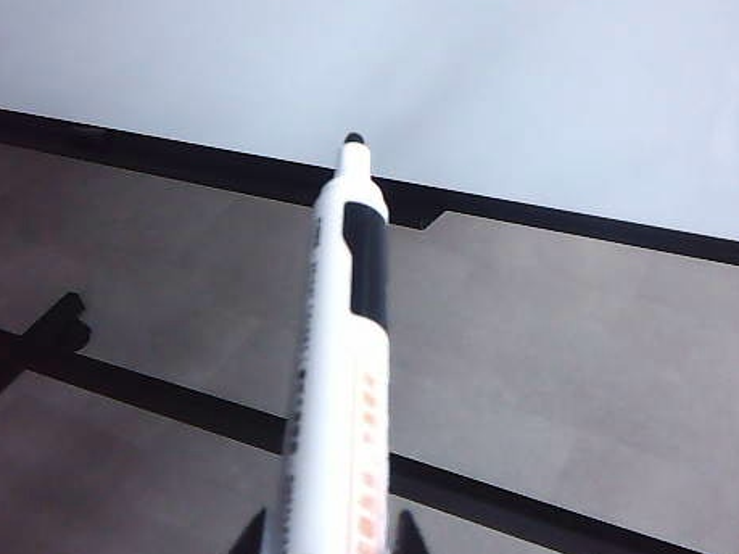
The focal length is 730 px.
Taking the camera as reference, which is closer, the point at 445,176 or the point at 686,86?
the point at 686,86

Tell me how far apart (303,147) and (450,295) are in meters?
0.931

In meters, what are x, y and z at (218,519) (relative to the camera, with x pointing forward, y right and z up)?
(1.092, -0.217, -0.349)

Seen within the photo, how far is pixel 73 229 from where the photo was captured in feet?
5.499

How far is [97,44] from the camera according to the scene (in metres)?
0.526

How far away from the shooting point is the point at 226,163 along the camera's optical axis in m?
0.526

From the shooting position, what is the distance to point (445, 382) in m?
1.246

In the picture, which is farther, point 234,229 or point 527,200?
point 234,229

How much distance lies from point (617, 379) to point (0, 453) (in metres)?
1.002

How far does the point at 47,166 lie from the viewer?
1.903 metres

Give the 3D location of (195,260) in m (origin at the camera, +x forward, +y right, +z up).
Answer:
(1.528, -0.357, 0.036)

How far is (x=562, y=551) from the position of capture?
2.231 feet

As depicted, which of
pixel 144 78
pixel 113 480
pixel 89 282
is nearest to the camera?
pixel 144 78

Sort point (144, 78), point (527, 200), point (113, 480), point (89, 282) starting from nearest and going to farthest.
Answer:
point (527, 200) < point (144, 78) < point (113, 480) < point (89, 282)

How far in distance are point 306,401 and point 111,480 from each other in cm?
115.9

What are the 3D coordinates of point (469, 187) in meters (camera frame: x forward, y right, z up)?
(0.454, 0.063, 0.056)

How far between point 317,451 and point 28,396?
4.427ft

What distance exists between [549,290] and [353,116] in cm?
98.1

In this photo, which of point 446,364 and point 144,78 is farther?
point 446,364

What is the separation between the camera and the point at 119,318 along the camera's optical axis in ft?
4.679

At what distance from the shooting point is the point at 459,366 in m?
1.265

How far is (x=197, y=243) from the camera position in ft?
5.152

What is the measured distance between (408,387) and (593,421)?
30.6 centimetres
